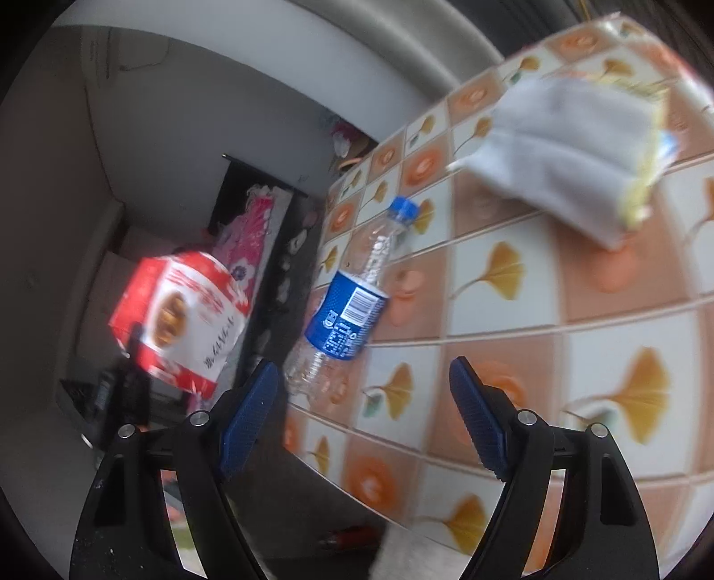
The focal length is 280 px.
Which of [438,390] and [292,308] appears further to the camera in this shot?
[292,308]

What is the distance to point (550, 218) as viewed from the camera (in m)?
0.151

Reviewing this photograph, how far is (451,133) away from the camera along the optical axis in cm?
28.4

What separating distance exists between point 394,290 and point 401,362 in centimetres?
7.5

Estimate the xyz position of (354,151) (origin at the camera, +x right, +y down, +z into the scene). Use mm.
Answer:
(-41, -582, 1013)

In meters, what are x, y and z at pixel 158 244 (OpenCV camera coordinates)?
(-2.676, -0.651, 2.781)

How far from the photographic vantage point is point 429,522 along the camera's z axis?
130 mm

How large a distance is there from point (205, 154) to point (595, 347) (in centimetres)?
229.0

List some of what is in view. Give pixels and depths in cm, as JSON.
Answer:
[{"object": "tiled table", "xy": [580, 357], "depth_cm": 10.9}, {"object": "empty plastic bottle", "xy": [352, 295], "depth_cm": 25.2}, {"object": "pink patterned bed", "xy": [250, 231], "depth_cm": 175.1}]

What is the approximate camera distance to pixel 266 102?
123.8 centimetres

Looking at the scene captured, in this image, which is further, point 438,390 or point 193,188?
point 193,188

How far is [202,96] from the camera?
1.173m

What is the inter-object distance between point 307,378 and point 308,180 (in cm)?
178.4

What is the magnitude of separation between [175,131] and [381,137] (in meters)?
1.704

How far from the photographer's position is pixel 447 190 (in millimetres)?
254

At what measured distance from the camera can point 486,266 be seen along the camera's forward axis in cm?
18.6

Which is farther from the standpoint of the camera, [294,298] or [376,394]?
[294,298]

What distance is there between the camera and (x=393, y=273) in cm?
27.5
